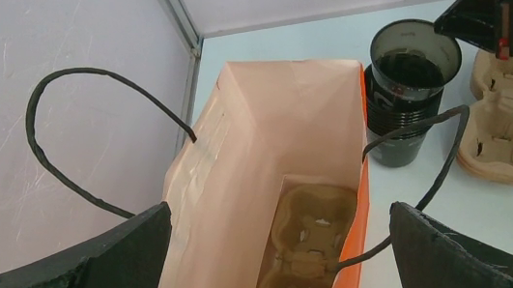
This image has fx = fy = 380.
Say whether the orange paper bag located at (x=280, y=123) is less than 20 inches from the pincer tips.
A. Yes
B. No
A
